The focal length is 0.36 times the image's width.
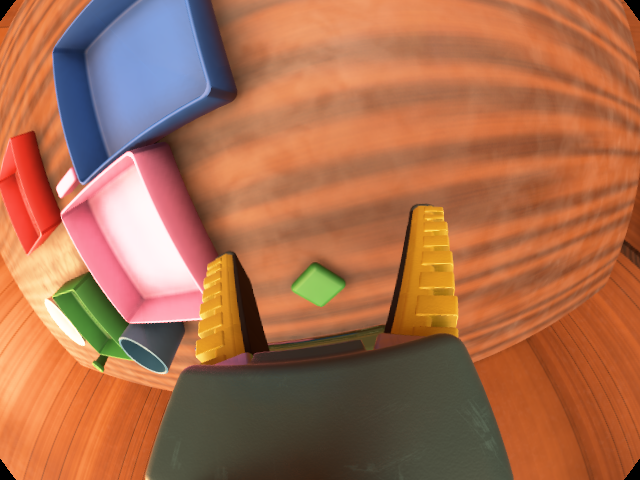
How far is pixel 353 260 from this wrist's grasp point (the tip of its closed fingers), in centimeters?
8.4

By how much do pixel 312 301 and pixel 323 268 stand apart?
40mm

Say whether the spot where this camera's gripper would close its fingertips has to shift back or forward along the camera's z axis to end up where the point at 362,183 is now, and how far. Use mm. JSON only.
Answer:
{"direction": "forward", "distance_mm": 41}

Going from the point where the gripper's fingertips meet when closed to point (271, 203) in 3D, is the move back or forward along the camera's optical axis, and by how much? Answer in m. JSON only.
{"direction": "forward", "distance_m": 0.050}

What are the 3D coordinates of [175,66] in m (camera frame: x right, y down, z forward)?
(-0.117, -0.141, 0.126)

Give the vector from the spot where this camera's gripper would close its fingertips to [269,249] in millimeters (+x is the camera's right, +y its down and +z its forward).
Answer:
(-49, 4, 73)

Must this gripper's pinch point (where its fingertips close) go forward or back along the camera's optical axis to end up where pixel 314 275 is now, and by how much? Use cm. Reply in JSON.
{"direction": "forward", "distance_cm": 7.1}

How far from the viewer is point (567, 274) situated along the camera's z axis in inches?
9.27

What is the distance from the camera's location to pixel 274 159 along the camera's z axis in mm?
173

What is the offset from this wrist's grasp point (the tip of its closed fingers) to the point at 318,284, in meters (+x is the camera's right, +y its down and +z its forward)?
(-0.004, 0.037, 0.077)

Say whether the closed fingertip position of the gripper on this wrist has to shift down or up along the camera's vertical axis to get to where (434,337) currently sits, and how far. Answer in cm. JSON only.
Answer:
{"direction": "down", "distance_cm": 1.6}

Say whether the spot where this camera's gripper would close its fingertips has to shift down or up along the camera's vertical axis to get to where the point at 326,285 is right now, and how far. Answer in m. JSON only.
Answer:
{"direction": "down", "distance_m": 0.038}

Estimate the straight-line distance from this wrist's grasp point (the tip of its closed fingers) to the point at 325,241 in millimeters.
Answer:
68

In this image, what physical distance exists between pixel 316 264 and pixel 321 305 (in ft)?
0.160

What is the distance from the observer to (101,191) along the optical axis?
17.6 centimetres

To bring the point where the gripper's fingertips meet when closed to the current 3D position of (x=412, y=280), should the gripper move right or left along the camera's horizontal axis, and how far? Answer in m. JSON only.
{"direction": "right", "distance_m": 0.030}

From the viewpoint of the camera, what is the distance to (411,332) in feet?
0.191

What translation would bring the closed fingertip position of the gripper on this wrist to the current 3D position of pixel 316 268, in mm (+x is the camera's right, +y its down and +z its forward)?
(-5, 21, 69)

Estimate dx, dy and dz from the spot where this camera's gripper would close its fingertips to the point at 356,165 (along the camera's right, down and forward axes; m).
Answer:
(0.026, -0.063, 0.034)

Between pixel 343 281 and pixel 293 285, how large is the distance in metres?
0.048
